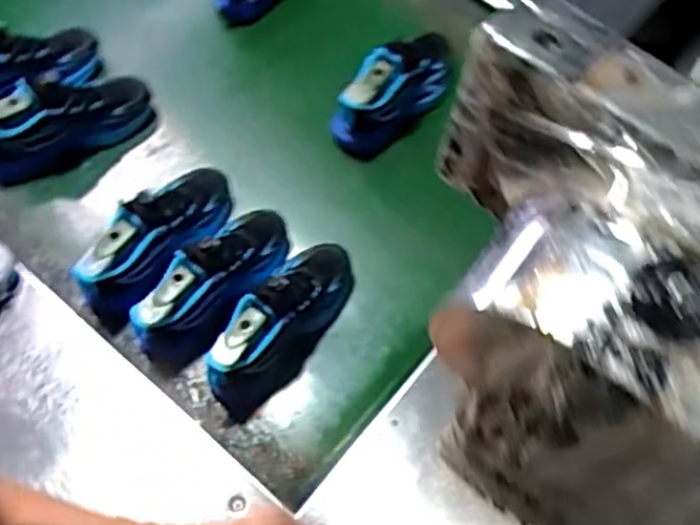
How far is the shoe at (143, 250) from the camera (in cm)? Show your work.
Edges: (219, 170), (86, 305)
Real size across the view ~ 24.5 cm
Size in the image = sqrt((219 - 86)**2 + (305 - 170)**2) = 190 px
Focal length ~ 720 px
Depth = focal length * real size / size in the image = 720 * 24.5 / 190 = 92.8 cm
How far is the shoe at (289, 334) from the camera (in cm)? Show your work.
Edges: (336, 244), (222, 408)
Real size across the view ~ 24.6 cm
Size in the image = sqrt((336 - 222)**2 + (408 - 244)**2) = 200 px
Depth = focal length * real size / size in the image = 720 * 24.6 / 200 = 88.6 cm
